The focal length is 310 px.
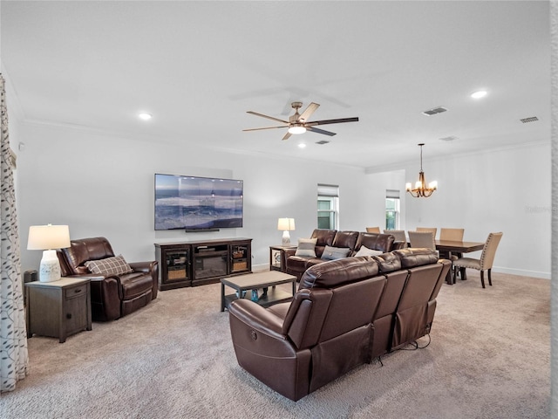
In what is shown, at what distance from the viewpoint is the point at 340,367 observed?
2.32m

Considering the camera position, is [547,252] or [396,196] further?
[396,196]

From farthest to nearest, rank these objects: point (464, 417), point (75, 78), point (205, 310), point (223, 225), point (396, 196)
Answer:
point (396, 196)
point (223, 225)
point (205, 310)
point (75, 78)
point (464, 417)

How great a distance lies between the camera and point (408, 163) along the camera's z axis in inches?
320

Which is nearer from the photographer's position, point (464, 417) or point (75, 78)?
point (464, 417)

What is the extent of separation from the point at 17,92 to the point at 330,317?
4209 millimetres

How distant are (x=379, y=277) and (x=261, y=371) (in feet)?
3.70

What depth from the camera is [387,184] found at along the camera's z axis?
9875 millimetres

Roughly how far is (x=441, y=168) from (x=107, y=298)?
7404 millimetres

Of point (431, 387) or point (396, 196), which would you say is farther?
point (396, 196)

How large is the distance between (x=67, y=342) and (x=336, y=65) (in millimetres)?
3814

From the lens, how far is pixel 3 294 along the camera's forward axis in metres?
2.30

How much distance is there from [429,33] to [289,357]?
8.61 ft

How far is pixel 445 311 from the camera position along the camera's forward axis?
159 inches

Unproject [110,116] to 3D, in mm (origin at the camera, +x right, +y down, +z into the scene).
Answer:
(-2394, -1318, 4383)

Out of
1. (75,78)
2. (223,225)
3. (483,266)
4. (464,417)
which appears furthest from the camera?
(223,225)

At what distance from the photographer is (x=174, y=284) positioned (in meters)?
5.27

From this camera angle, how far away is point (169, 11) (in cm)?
217

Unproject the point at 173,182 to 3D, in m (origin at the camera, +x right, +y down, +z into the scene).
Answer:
(-1.95, -0.49, 5.70)

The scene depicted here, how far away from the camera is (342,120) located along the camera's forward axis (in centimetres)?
336

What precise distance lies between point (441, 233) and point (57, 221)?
284 inches

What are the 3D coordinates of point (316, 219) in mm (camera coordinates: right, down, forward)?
(971, 263, 8094)

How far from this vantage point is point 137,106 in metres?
3.98
